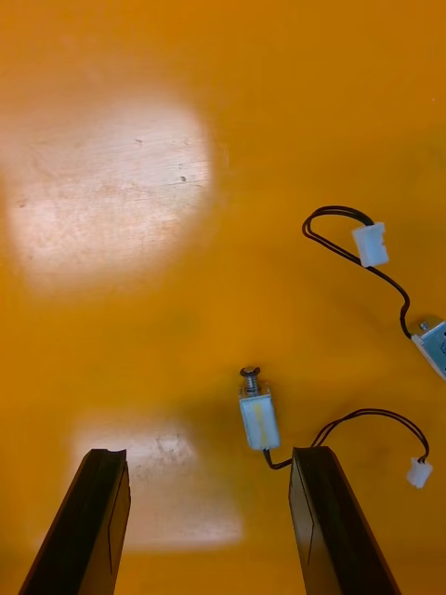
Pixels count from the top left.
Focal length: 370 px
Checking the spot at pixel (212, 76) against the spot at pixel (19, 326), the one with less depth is the spot at pixel (212, 76).
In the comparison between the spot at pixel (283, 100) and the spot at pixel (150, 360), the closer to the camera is the spot at pixel (283, 100).
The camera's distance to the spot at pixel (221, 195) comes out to 5 inches.
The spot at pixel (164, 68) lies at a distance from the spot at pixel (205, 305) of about 3 inches.
